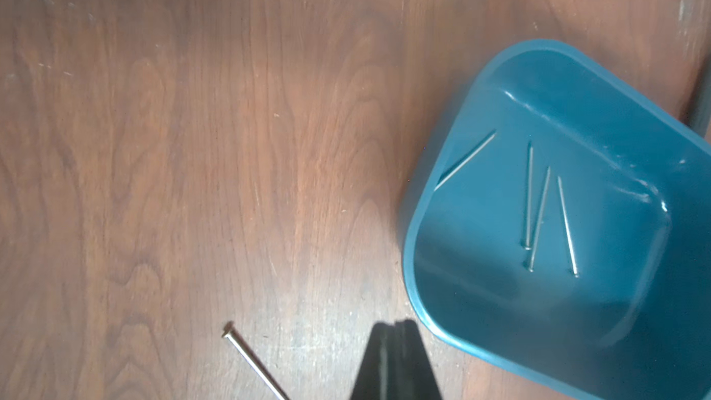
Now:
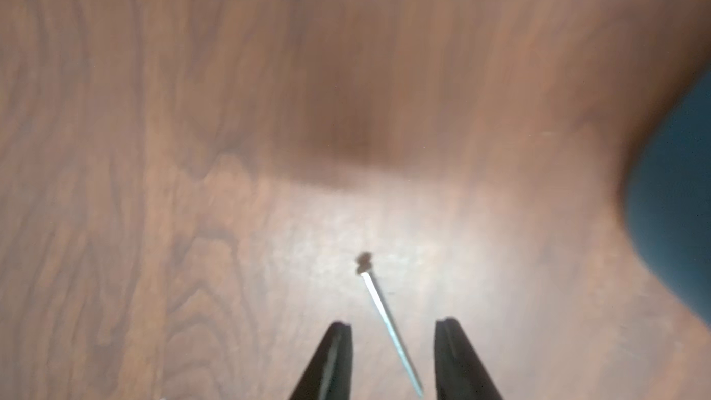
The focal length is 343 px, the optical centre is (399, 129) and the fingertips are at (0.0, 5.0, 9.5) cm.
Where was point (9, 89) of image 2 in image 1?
out of view
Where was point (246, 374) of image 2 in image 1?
out of view
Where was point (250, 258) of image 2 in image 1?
[163, 332]
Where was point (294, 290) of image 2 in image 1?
[196, 348]
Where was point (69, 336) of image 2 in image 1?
out of view
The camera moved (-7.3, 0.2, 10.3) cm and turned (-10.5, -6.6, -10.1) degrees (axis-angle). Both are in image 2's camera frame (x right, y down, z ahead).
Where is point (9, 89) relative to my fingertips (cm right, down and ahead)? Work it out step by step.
In image 1: out of view, so can't triangulate
Depth ≈ 11.4 cm
Right of the camera = (x - centre x) * depth / focal length = (9 - 399) * 11.4 / 343 = -13.0 cm
Down from the camera = (y - centre y) * depth / focal length = (89 - 129) * 11.4 / 343 = -1.3 cm
From the fingertips = (right, down, depth) - fingertips = (-13.0, -1.3, 11.4) - (0.0, 5.0, 9.5) = (-13.0, -6.3, 1.9) cm
Between the fingers? no
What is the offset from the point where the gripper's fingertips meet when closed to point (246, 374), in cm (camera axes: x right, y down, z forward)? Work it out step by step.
In image 1: out of view, so can't triangulate
Depth ≈ 15.0 cm
Right of the camera ≈ -6.7 cm
Down from the camera ≈ 10.0 cm
From the fingertips = (right, down, depth) - fingertips = (-6.7, 10.0, 15.0) - (0.0, 5.0, 9.5) = (-6.7, 5.0, 5.5) cm
Between the fingers? no
